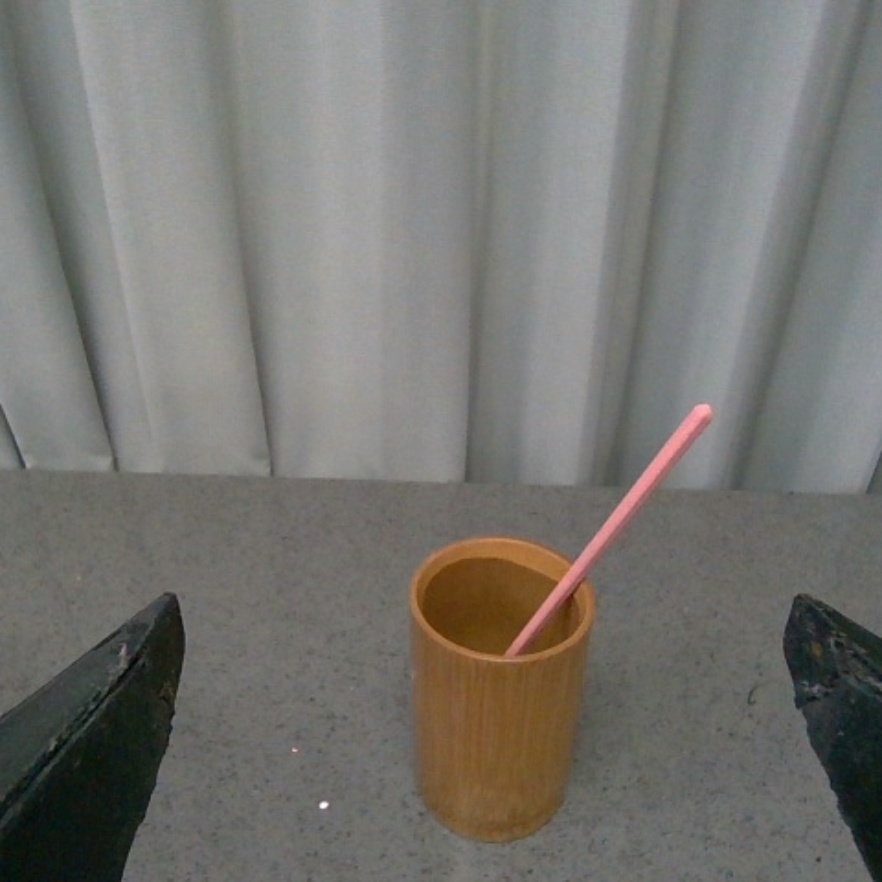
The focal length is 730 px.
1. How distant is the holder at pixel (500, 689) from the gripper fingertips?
0.219 m
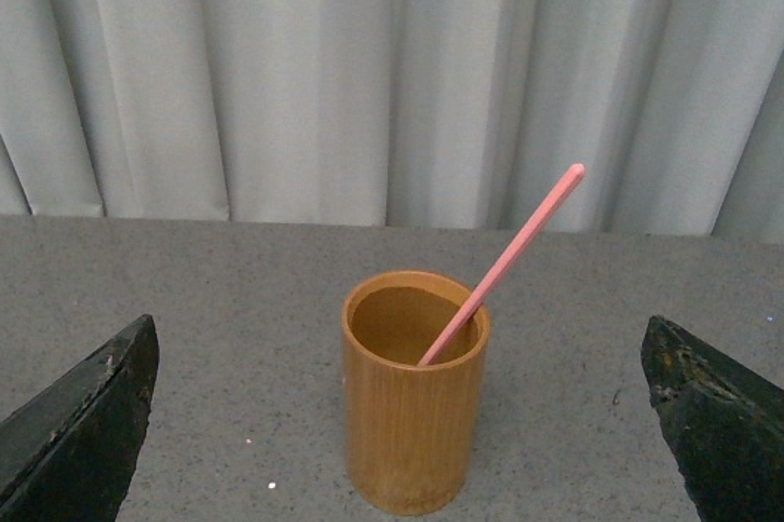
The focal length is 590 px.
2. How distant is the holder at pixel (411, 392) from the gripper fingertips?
0.219 m
